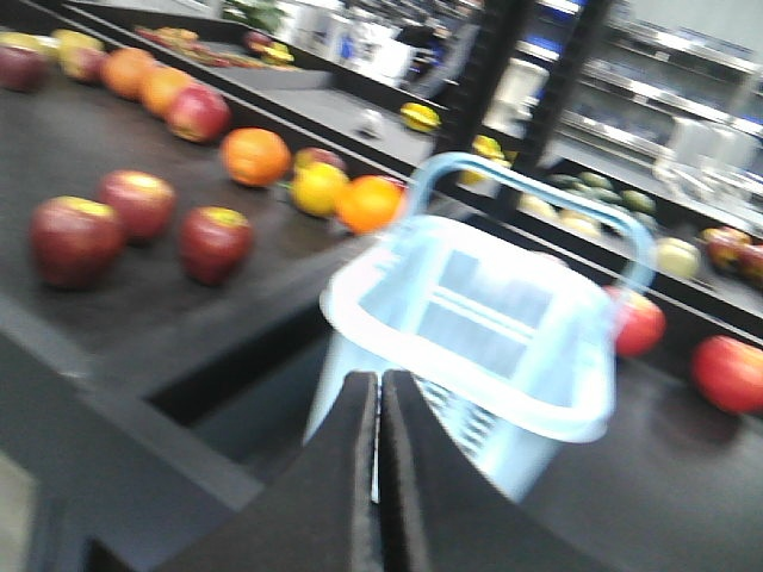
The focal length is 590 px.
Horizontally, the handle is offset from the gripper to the right.
